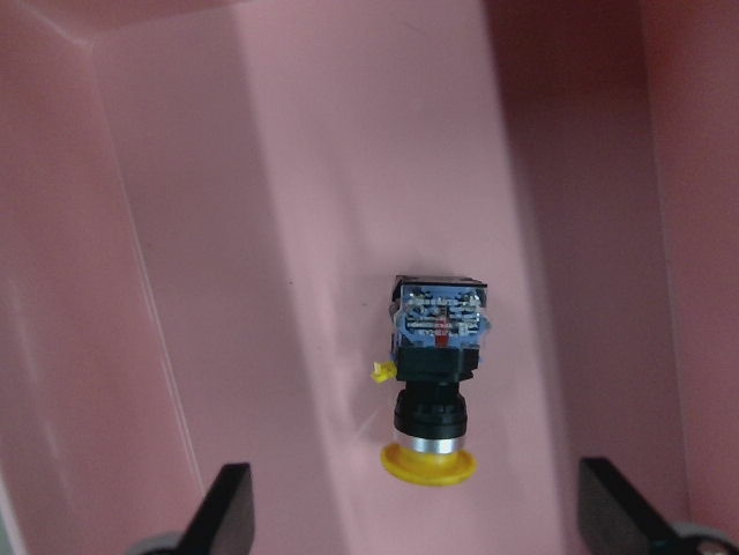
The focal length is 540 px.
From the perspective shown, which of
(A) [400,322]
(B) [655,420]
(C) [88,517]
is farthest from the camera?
(B) [655,420]

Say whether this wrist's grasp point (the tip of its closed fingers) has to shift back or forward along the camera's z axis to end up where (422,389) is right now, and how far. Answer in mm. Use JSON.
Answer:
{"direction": "forward", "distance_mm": 43}

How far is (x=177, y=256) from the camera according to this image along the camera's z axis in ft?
0.73

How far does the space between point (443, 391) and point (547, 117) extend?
4.67 inches

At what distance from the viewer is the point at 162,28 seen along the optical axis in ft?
0.69

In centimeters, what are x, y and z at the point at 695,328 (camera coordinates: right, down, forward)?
(13.7, 2.1, 22.5)

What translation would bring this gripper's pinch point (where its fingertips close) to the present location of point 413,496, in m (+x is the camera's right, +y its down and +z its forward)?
(0.007, 0.041, 0.082)

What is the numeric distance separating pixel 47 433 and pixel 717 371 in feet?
0.79

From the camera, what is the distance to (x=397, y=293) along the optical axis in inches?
8.08

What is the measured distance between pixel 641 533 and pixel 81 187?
0.659 feet

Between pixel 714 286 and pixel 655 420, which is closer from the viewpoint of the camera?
pixel 714 286

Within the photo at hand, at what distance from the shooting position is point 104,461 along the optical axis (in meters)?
0.18

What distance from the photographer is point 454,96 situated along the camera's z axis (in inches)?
8.54

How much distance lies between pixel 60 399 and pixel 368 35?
0.17m

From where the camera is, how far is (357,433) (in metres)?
0.24

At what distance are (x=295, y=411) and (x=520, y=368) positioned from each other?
0.10 meters

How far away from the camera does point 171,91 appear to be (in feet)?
0.70

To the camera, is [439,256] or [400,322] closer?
[400,322]

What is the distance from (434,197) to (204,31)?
112 millimetres

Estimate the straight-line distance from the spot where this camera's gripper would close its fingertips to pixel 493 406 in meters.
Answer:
0.09

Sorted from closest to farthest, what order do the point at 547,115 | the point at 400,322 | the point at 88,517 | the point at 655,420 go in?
the point at 88,517 < the point at 400,322 < the point at 547,115 < the point at 655,420

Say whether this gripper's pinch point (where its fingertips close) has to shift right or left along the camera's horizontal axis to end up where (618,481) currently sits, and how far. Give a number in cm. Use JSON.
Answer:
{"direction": "right", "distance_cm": 4.7}

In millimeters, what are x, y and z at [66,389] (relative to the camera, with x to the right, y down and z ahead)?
(-94, 34, 164)

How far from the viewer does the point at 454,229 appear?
22.5cm

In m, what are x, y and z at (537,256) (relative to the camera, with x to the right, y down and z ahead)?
(0.071, -0.010, 0.228)

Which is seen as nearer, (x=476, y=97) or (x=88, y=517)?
(x=88, y=517)

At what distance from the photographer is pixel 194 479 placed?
0.777 ft
